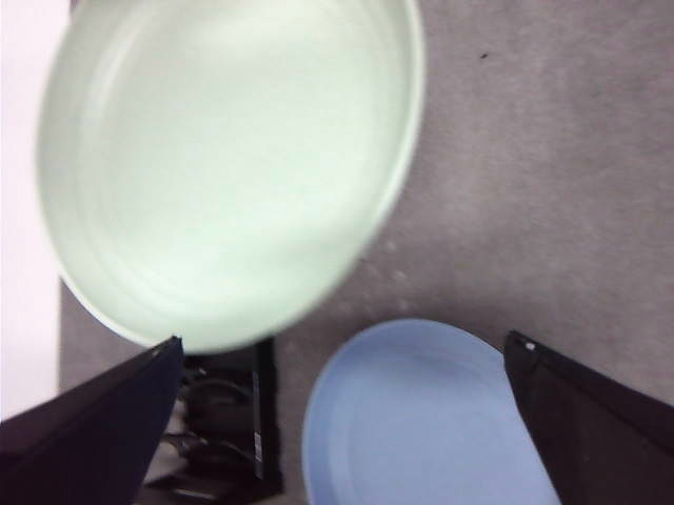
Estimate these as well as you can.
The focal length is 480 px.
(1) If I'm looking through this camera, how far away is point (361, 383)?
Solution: 37.5 cm
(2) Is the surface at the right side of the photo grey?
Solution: Yes, the surface there is grey.
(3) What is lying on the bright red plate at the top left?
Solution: That plate is pale green, and it's empty.
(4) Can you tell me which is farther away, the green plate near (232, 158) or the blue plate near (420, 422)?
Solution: the green plate
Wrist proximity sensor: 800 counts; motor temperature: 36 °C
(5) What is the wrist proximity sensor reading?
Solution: 800 counts
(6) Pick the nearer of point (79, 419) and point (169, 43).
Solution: point (79, 419)
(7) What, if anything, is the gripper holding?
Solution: The gripper doesn't appear to be holding anything, as its dark fingers are spread apart.
